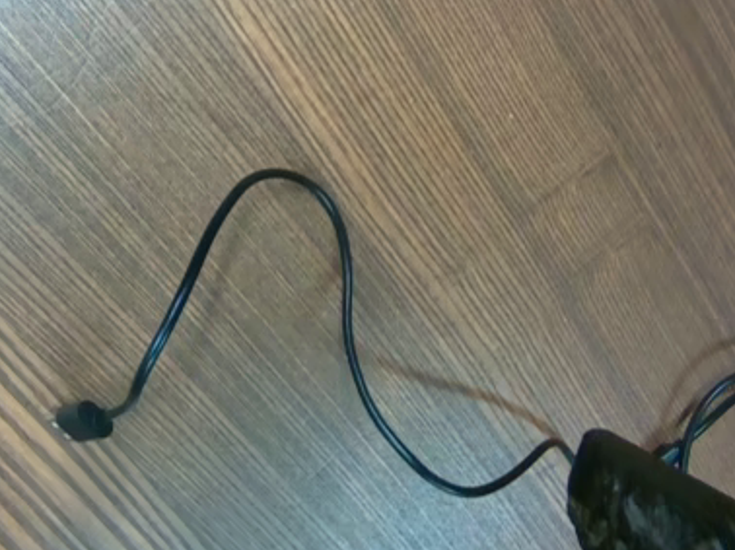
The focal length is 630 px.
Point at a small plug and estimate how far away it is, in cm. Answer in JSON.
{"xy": [84, 420], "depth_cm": 22.4}
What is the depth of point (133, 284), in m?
0.221
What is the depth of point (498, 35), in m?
0.234
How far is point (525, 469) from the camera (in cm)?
27.1
